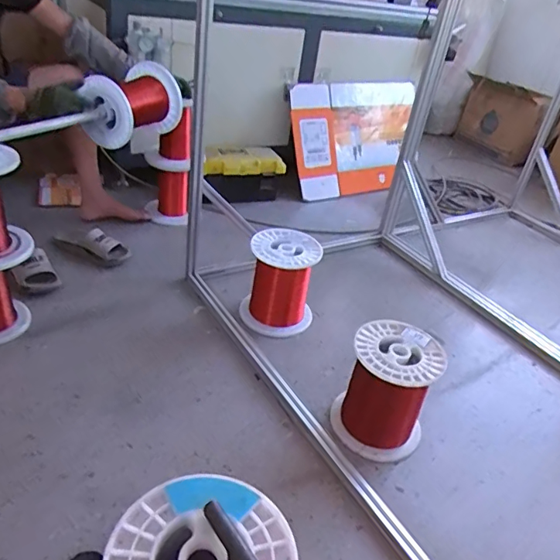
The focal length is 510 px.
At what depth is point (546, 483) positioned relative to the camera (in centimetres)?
113.9

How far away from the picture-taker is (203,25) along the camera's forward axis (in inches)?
47.36

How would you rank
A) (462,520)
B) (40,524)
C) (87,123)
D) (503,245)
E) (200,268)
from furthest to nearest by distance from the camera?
(503,245) > (200,268) > (87,123) > (462,520) > (40,524)

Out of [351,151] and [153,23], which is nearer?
[153,23]

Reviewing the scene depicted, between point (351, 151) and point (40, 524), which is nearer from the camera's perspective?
point (40, 524)

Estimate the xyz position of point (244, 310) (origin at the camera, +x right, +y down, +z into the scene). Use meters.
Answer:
(-0.104, 0.090, 1.496)

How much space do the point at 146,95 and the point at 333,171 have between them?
0.939 m

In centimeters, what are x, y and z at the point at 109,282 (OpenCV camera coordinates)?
(-50.0, 0.8, 148.4)

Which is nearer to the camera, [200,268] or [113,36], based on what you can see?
[200,268]

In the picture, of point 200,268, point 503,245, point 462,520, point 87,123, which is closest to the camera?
point 462,520

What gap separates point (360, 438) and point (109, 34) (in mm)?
1541

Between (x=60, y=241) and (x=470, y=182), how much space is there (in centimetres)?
201.4

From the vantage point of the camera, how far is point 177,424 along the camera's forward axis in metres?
1.091

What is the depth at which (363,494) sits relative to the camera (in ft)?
3.443

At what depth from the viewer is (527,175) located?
2236 mm

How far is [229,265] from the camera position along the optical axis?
63.06 inches

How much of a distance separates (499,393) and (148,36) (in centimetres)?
152.7

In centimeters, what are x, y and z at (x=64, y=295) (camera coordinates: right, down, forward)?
(-60.2, 4.2, 141.4)

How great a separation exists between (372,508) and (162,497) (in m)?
0.662

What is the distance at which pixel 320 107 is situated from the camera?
2146mm

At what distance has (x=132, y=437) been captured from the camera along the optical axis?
3.489 ft

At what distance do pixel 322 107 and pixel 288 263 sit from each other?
1.088m

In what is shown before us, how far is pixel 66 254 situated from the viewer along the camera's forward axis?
61.02 inches
